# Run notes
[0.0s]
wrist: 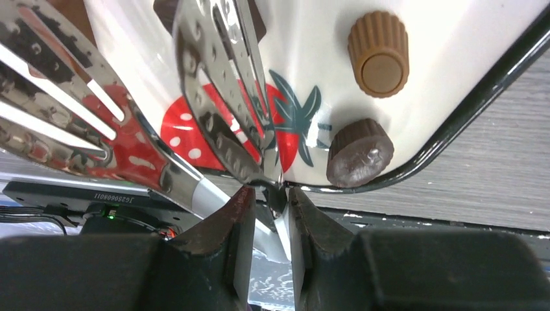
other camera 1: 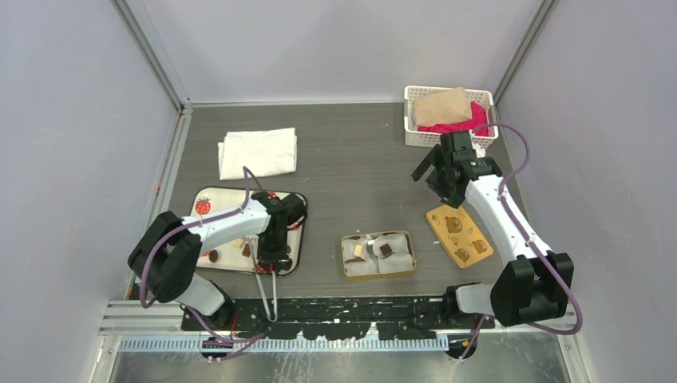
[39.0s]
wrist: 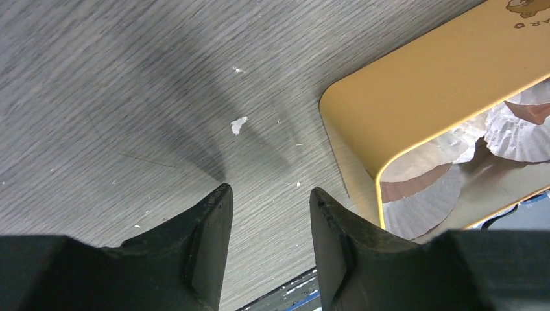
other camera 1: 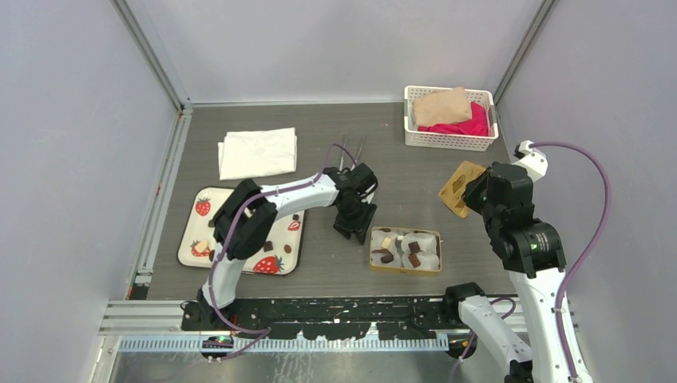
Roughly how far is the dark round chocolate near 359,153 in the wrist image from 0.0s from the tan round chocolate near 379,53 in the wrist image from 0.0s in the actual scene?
4.9 cm

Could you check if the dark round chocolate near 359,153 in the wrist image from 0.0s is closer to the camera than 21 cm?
yes

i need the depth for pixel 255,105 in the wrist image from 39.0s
12.6 cm

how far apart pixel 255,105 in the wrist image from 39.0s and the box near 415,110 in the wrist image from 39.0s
6.5 cm

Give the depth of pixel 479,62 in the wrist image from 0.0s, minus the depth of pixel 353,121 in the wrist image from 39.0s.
-2.1 cm

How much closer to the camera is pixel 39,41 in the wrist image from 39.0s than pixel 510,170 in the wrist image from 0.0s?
6.3 cm

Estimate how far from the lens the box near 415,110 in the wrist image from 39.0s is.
10.3 cm

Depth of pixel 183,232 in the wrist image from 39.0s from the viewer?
8.5 cm

